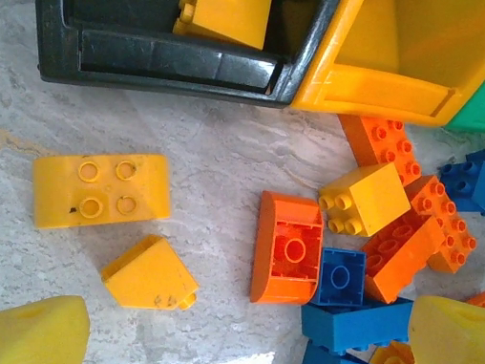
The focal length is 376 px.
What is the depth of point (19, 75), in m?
0.177
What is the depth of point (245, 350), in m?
0.211
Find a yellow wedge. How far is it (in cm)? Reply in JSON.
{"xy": [150, 274], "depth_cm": 16.3}
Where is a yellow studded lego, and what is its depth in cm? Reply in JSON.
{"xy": [100, 190], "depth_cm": 16.9}
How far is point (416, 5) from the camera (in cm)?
26.2
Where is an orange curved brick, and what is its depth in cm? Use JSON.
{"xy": [288, 249], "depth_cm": 20.7}
